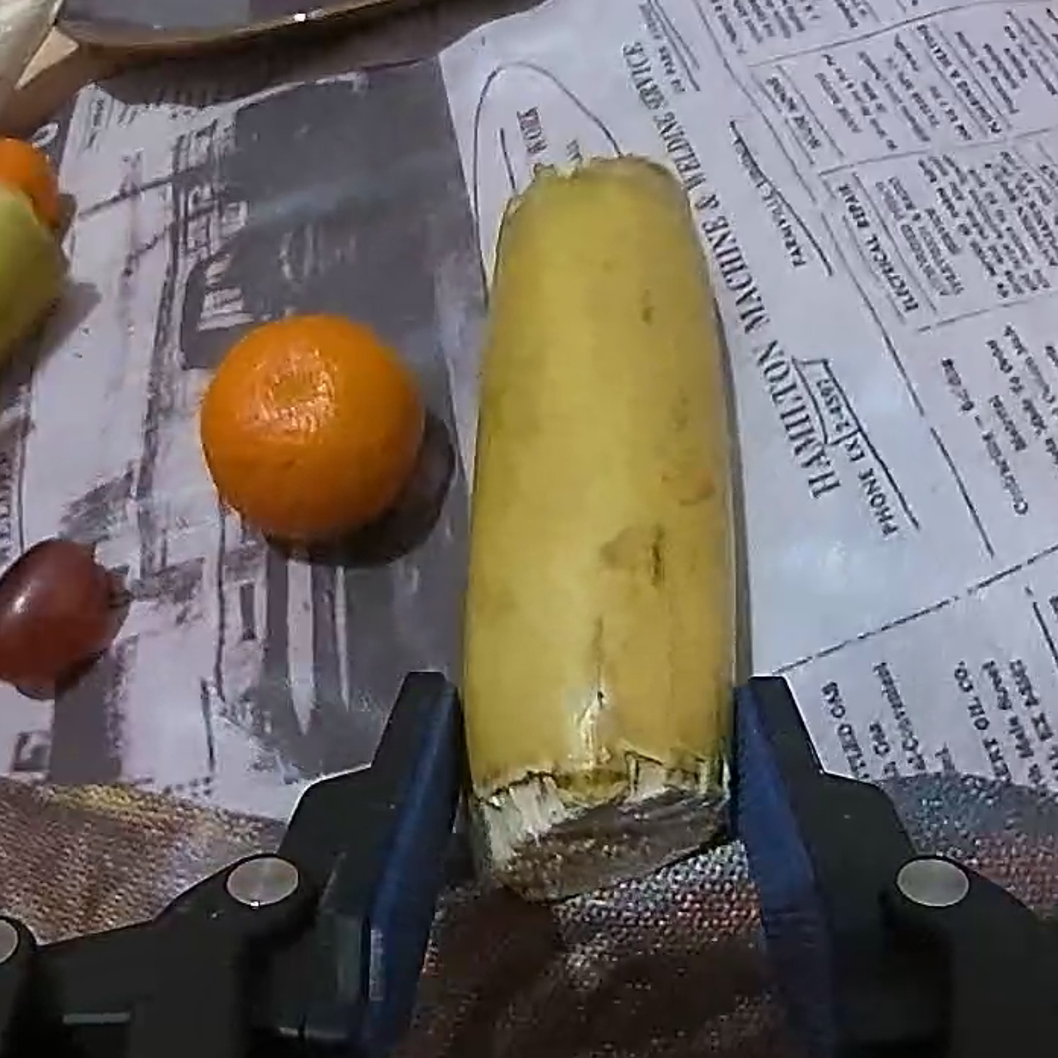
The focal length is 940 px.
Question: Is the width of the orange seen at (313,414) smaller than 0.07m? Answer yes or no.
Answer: yes

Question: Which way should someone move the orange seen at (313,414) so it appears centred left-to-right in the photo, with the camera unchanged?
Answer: right

